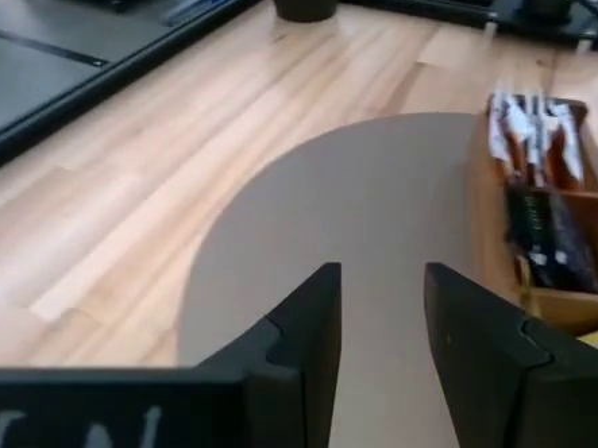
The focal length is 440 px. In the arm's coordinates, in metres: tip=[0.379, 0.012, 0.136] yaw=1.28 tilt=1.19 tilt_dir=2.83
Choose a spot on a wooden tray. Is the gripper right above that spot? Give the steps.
Wooden tray: at (579, 312)
Spot straight below the gripper: below the picture
Gap right in the picture ≈ 0.110 m
Gap up in the picture ≈ 0.057 m
Picture right, in the arm's axes = (cos(yaw), sin(yaw)) = (cos(1.28), sin(1.28)) = (0.287, 0.958)
Picture up, in the arm's axes = (-sin(yaw), cos(yaw)) = (-0.958, 0.287)
Move = gap right × picture right + gap up × picture up = 0.110 × (0.287, 0.958) + 0.057 × (-0.958, 0.287) = (-0.023, 0.122) m
Goal = tip + move = (0.379, 0.012) + (-0.023, 0.122) = (0.356, 0.134) m
Length of the move = √((-0.023)² + 0.122²) = 0.124 m
Lined up (within 0.02 m)? 0.124 ≥ 0.02, so no
